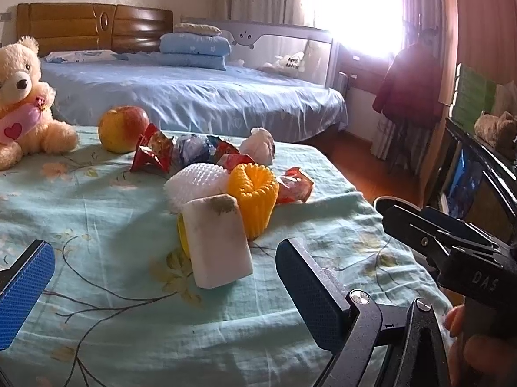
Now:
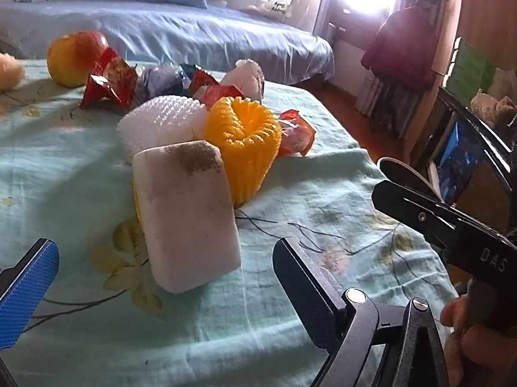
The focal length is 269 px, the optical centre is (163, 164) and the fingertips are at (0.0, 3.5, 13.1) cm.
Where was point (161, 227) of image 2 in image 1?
[202, 247]
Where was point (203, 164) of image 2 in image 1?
[226, 208]
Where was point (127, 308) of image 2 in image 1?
[178, 302]
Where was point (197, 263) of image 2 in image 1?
[224, 270]
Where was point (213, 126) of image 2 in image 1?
[233, 184]
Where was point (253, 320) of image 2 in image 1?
[262, 310]
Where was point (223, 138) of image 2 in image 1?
[239, 192]
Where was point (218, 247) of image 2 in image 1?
[237, 260]
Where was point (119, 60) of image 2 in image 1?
[159, 133]
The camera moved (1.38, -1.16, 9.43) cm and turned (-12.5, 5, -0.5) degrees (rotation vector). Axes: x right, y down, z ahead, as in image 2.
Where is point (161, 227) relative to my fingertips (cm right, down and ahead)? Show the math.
Match in image 1: (202, 247)
Lens distortion: too large to triangulate
Estimated depth ≈ 13.3 cm
Right of the camera = (x - centre x) * depth / focal length = (161 - 163) * 13.3 / 269 = -0.1 cm
Down from the camera = (y - centre y) * depth / focal length = (227 - 164) * 13.3 / 269 = 3.1 cm
From the fingertips = (right, down, depth) - fingertips = (-0.1, 3.1, 13.3) - (0.0, 3.5, 13.1) = (-0.1, -0.4, 0.2) cm
Is that point where the fingertips would close? yes
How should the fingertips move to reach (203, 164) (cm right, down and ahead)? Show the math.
Match in image 1: (226, 208)
Lens distortion: too large to triangulate
Estimated depth ≈ 14.4 cm
Right of the camera = (x - centre x) * depth / focal length = (203 - 163) * 14.4 / 269 = 2.1 cm
Down from the camera = (y - centre y) * depth / focal length = (164 - 164) * 14.4 / 269 = 0.0 cm
From the fingertips = (right, down, depth) - fingertips = (2.1, 0.0, 14.4) - (0.0, 3.5, 13.1) = (2.1, -3.5, 1.3) cm
Is that point where the fingertips would close? no
